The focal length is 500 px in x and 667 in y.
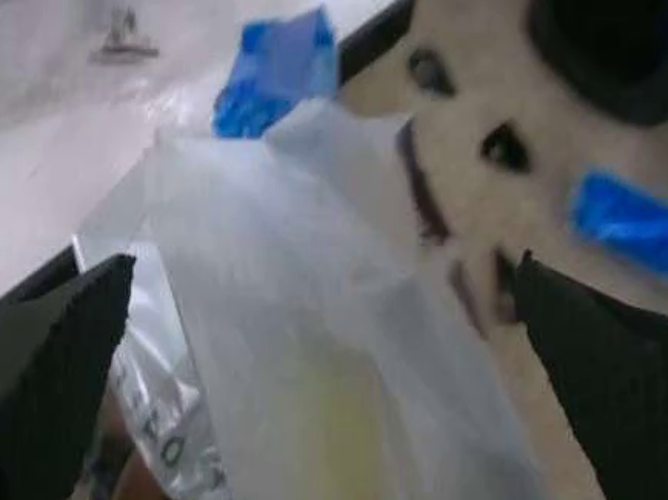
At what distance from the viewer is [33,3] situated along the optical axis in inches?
10.74

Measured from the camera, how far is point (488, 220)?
0.60m

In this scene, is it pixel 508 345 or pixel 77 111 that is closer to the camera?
pixel 77 111

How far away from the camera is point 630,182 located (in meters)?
0.64

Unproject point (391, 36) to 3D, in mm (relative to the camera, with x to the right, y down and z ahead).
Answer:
(76, -215, 693)

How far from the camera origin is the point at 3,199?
374 mm

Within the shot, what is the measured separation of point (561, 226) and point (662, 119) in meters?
0.17

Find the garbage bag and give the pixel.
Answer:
(330, 410)

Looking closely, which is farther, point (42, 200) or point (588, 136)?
point (588, 136)

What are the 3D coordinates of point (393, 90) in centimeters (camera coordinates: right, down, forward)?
(7.6, -15.7, 67.5)

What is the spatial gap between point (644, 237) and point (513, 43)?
11.18 inches

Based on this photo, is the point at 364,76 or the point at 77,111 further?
the point at 364,76

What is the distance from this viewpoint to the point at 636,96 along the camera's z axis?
65.2 cm

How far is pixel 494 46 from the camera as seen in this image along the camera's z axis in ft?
2.39

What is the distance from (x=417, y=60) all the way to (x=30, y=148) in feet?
1.67

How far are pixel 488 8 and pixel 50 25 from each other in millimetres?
640

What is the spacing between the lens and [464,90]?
690mm

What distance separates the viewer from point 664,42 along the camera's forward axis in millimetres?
603
